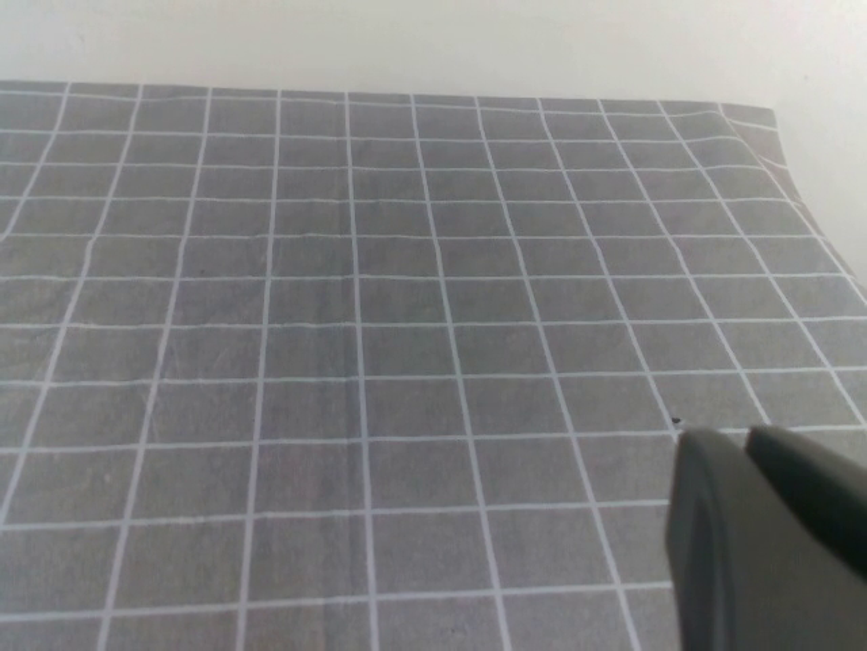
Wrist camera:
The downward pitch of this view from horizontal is 41°.
